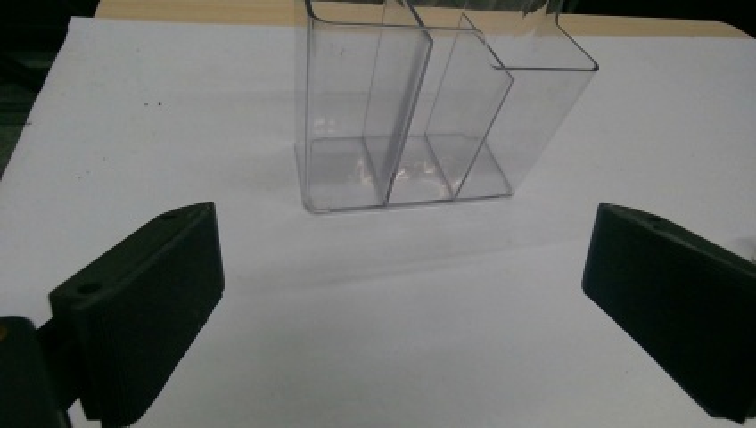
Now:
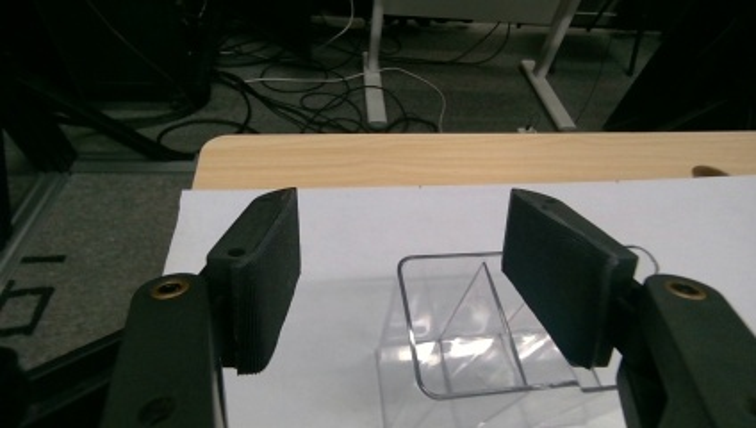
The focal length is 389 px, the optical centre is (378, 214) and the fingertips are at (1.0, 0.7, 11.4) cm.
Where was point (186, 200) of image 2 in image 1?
[77, 25]
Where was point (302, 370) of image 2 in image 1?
[213, 158]
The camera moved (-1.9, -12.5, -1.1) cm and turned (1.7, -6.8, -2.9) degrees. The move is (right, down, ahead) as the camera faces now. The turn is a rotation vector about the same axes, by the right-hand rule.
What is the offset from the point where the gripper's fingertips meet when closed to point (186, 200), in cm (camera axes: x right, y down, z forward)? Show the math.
Same point in image 1: (77, 25)
Lens distortion: small
Without the rotation = (77, 25) rotated by (-1.7, 6.8, 2.9) degrees = (157, 40)
Disparity in y = 40 - 200 = -160 px
Pixels from centre = 40 - 214 = -174 px
Depth = (focal length × move down - pixels from centre × move ahead) / disparity = (389 × (-12.5) - (-174) × (-1.1)) / (-160) = (-4862.5 - 191.4) / (-160) = -5053.9 / (-160) = 31.6 cm
Right of the camera = (x - centre x) × depth / focal length = (186 - 378) × 31.6 / 389 = -15.6 cm
Down from the camera = (y - centre y) × depth / focal length = (200 - 214) × 31.6 / 389 = -1.1 cm
Offset = (right, down, depth) - fingertips = (-15.6, -1.1, 31.6) - (1.0, 0.7, 11.4) = (-16.6, -1.8, 20.2) cm
Would closing now pinch that exact spot? no
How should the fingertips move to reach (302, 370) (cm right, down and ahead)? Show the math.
Same point in image 1: (213, 158)
Lens distortion: small
Without the rotation = (213, 158) rotated by (-1.7, 6.8, 2.9) degrees = (268, 165)
Disparity in y = 165 - 370 = -205 px
Pixels from centre = 165 - 214 = -49 px
Depth = (focal length × move down - pixels from centre × move ahead) / disparity = (389 × (-12.5) - (-49) × (-1.1)) / (-205) = (-4862.5 - 53.9) / (-205) = -4916.4 / (-205) = 24.0 cm
Right of the camera = (x - centre x) × depth / focal length = (302 - 378) × 24.0 / 389 = -4.7 cm
Down from the camera = (y - centre y) × depth / focal length = (370 - 214) × 24.0 / 389 = 9.6 cm
Offset = (right, down, depth) - fingertips = (-4.7, 9.6, 24.0) - (1.0, 0.7, 11.4) = (-5.7, 8.9, 12.6) cm
Would closing now pinch that exact spot? no
